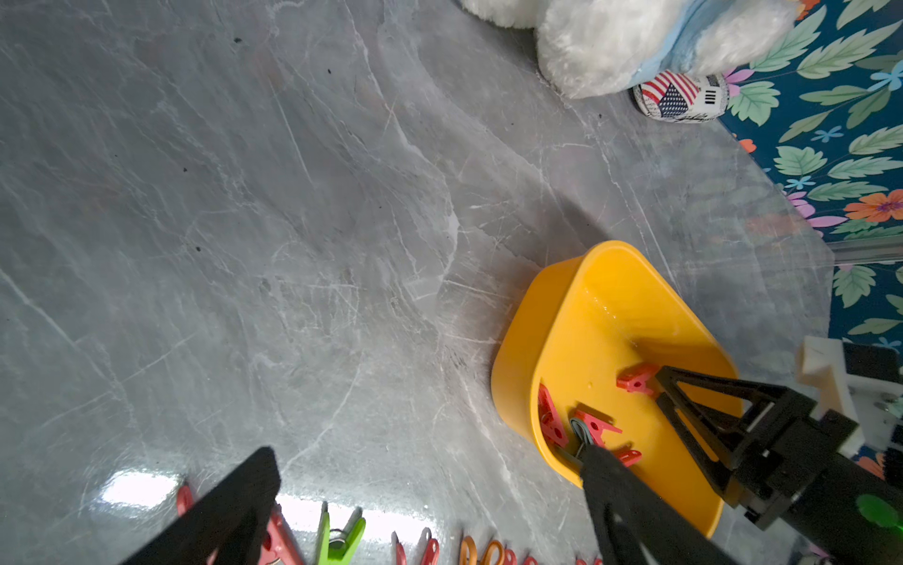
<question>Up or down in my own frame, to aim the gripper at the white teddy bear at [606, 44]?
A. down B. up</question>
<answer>B.</answer>
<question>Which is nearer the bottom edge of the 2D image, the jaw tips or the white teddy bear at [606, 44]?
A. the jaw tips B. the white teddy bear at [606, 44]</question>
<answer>A.</answer>
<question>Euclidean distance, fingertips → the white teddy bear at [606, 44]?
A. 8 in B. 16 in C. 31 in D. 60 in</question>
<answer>A.</answer>
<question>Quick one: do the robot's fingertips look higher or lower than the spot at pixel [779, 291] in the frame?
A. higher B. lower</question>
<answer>B.</answer>
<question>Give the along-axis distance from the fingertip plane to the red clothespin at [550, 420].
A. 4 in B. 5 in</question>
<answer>B.</answer>
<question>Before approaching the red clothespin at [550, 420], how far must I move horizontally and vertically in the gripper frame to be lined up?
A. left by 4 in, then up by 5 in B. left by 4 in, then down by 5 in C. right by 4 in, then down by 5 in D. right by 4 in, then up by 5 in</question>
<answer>C.</answer>
